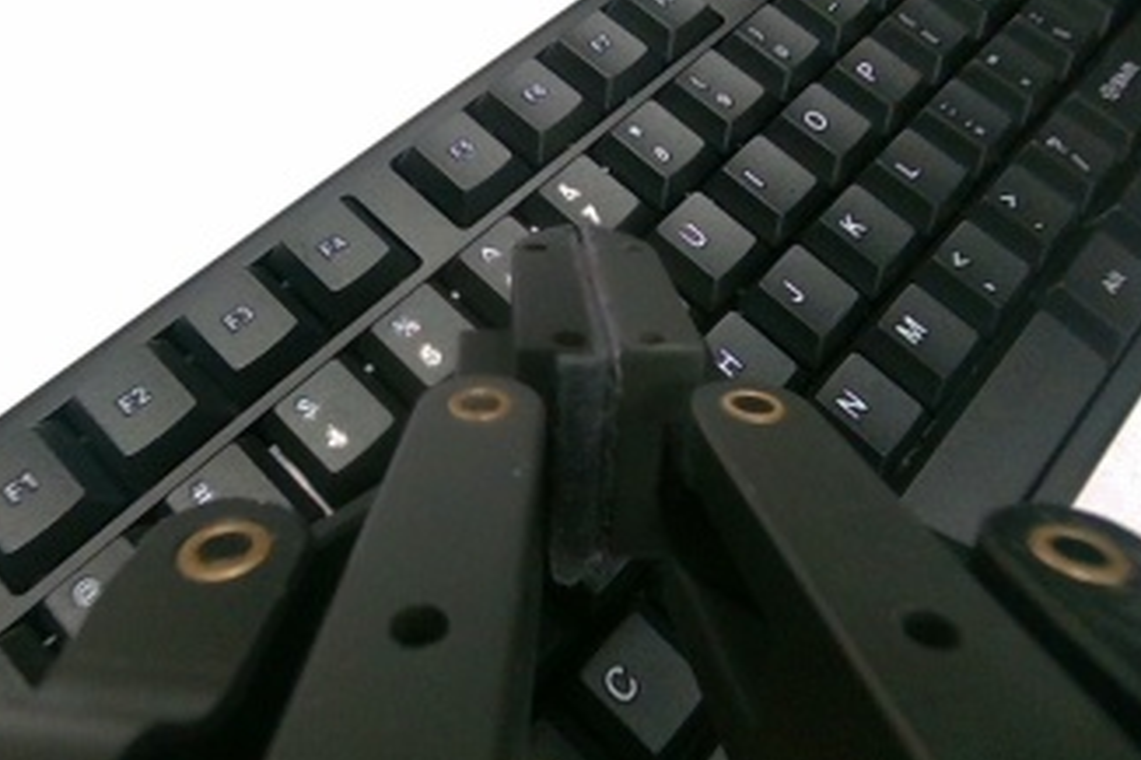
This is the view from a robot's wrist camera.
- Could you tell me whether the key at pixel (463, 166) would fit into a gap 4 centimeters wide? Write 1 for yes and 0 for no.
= 1
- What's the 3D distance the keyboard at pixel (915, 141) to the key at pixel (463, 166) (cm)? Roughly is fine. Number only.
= 9
